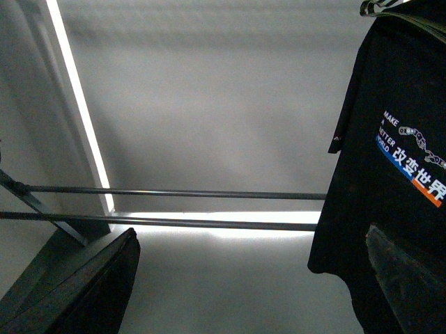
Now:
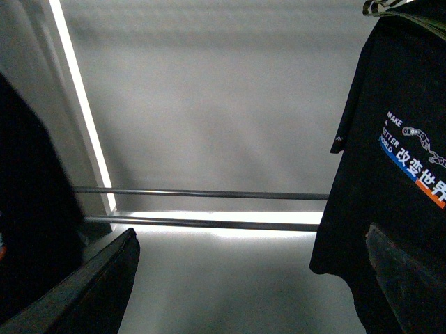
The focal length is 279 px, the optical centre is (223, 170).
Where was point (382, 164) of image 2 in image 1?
[379, 163]
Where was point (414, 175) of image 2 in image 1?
[410, 174]
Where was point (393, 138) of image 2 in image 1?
[389, 137]
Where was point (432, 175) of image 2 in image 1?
[428, 174]
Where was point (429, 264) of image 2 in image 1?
on the gripper
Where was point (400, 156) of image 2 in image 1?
[396, 155]
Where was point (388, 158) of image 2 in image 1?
[385, 158]
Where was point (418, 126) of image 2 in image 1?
[414, 125]
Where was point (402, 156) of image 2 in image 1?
[398, 155]
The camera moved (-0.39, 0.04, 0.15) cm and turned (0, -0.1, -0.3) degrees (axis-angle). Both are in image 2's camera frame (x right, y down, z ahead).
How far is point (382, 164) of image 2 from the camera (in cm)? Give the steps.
Match in image 1: (379, 163)
Lens distortion: small
Without the rotation = (379, 163) rotated by (0, 0.1, 0.3) degrees = (380, 164)
Shift in x = 380 - 382 = -2 px, too small to triangulate
Depth ≈ 61.5 cm
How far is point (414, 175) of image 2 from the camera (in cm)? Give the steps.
Match in image 1: (410, 174)
Lens distortion: small
Without the rotation = (410, 174) rotated by (0, 0.1, 0.3) degrees = (411, 175)
Shift in x = 411 - 414 = -3 px, too small to triangulate
Depth ≈ 53.2 cm
